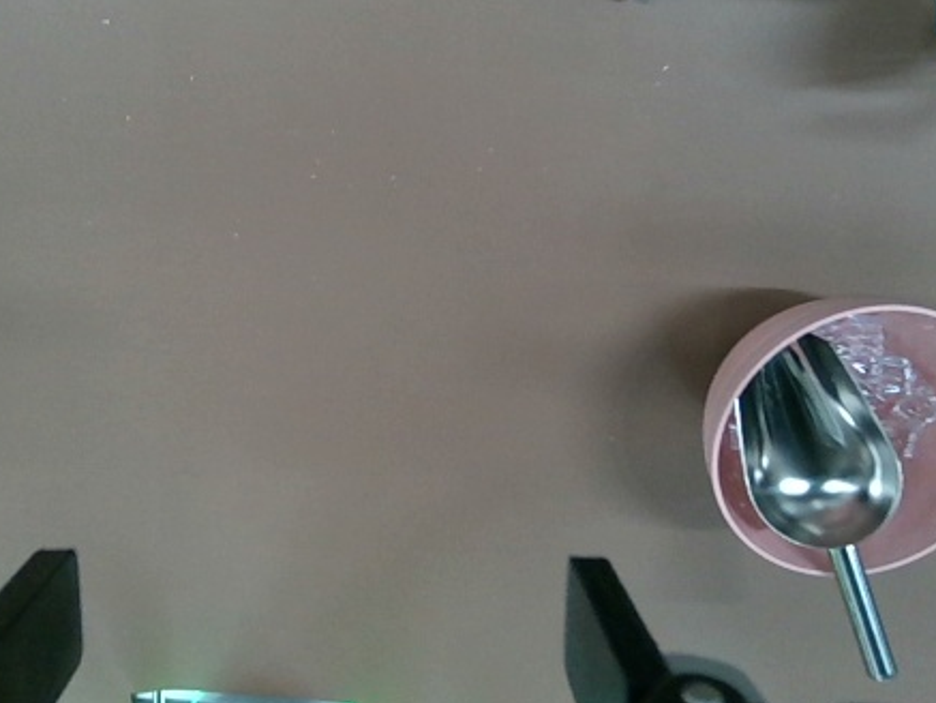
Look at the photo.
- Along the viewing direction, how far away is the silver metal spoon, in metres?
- Around 0.560 m.
